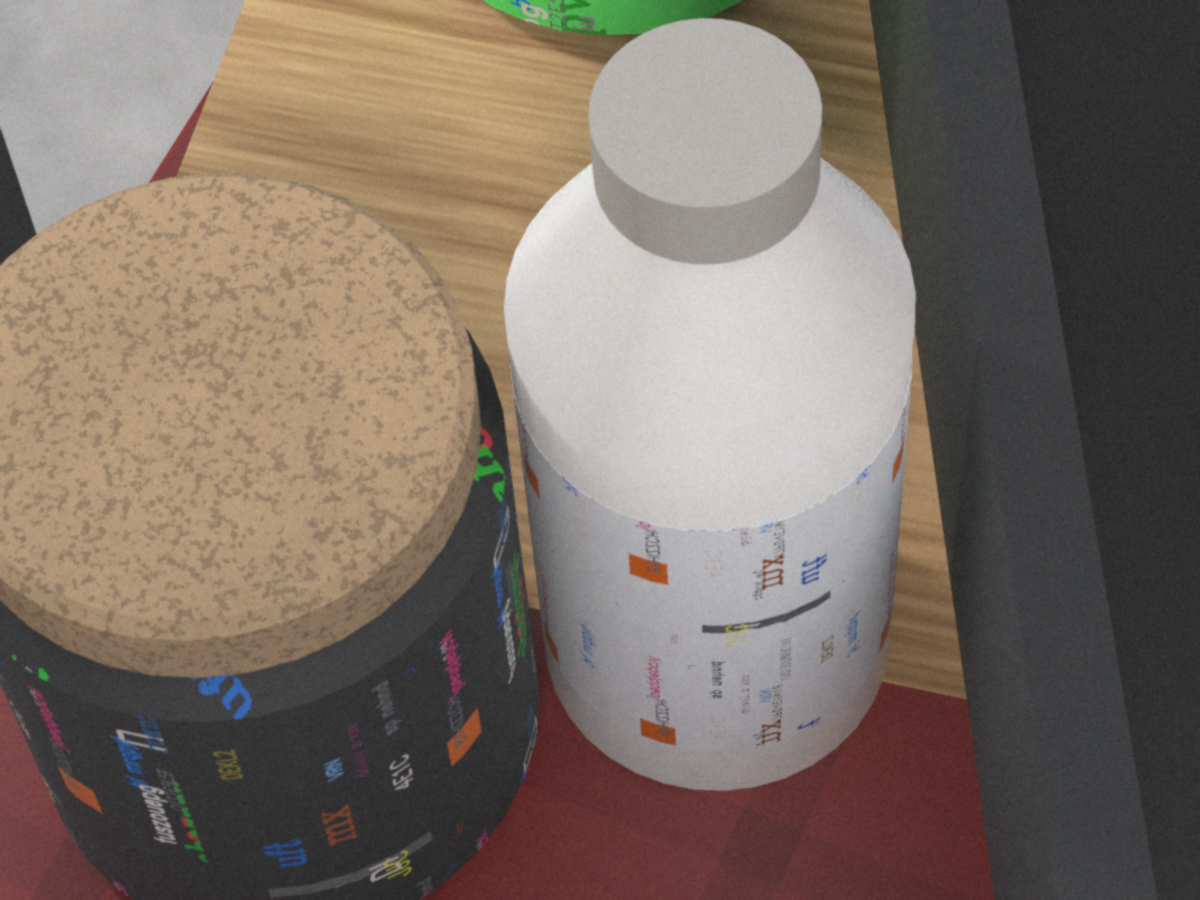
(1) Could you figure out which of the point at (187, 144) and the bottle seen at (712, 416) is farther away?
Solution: point at (187, 144)
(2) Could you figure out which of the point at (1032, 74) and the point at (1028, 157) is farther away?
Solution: point at (1032, 74)
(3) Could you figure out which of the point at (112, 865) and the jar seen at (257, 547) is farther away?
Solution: point at (112, 865)
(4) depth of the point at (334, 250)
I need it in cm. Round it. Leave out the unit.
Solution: 46
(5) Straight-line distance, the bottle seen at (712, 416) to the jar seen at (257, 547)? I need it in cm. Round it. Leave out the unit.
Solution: 6
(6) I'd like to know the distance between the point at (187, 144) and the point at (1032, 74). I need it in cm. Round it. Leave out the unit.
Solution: 16
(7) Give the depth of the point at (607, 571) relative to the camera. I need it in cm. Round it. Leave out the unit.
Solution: 47
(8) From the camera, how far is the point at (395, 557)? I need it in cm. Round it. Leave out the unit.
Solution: 43
